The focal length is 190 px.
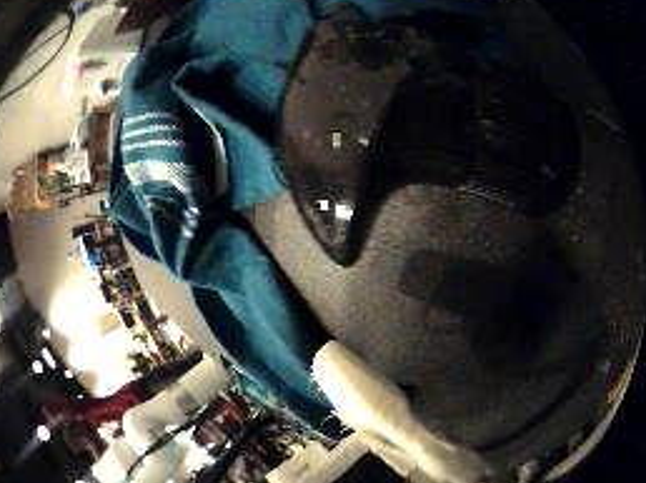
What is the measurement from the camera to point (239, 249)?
0.123 meters

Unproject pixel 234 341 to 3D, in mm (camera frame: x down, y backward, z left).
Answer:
(87, -141, 76)

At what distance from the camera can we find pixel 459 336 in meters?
0.084

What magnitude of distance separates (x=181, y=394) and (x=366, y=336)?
1.595 ft

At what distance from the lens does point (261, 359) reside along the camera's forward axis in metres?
0.143

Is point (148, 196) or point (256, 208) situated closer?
point (148, 196)

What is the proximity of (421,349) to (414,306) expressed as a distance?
30 mm

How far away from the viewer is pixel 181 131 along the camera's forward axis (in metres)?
0.074

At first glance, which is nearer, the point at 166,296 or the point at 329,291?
the point at 329,291

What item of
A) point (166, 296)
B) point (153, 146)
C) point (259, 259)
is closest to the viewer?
point (153, 146)

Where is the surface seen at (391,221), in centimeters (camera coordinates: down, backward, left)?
(-1.0, -9.0, -3.3)

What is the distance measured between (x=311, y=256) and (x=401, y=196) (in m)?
0.060

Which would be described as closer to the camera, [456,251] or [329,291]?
[456,251]

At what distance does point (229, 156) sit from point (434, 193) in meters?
0.113

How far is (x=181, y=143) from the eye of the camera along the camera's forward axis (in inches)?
2.95

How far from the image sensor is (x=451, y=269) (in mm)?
81

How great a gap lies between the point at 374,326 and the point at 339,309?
0.94 inches

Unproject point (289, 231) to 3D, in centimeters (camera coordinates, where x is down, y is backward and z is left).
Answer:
(-0.6, -11.7, 2.1)

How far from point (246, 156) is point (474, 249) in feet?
0.411

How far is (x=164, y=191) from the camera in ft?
0.270

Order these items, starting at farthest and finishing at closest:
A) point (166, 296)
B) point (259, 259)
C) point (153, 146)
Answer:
point (166, 296), point (259, 259), point (153, 146)

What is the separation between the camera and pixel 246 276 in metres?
0.127

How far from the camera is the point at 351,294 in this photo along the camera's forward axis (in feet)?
0.356
